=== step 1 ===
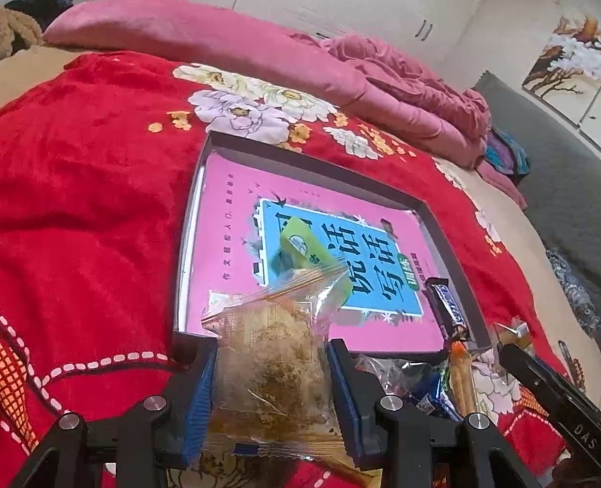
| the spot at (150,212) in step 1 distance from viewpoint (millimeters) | 217 |
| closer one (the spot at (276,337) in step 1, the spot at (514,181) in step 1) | spot at (276,337) in step 1 |
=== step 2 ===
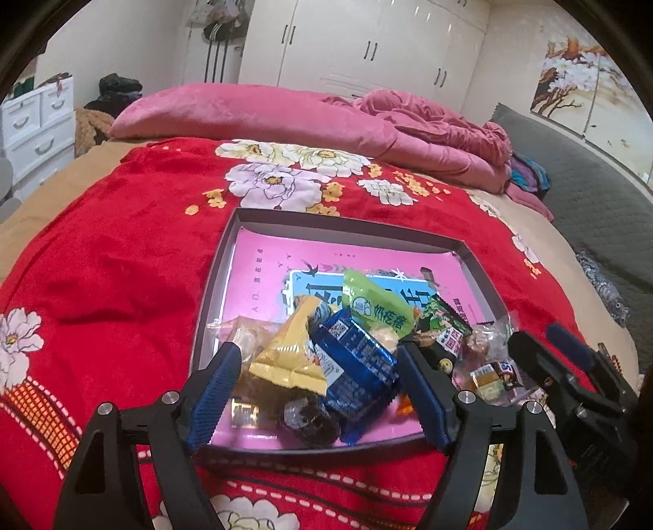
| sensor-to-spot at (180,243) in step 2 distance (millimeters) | 233 |
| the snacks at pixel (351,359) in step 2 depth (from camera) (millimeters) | 150 |
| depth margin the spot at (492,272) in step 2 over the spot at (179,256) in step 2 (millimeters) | 101 |
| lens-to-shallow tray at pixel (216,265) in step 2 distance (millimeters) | 200 |
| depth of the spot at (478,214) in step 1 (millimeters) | 563 |
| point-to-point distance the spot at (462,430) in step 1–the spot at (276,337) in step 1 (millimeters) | 67 |
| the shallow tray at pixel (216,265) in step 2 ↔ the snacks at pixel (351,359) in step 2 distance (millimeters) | 133 |
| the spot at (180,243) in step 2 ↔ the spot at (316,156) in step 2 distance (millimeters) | 341 |
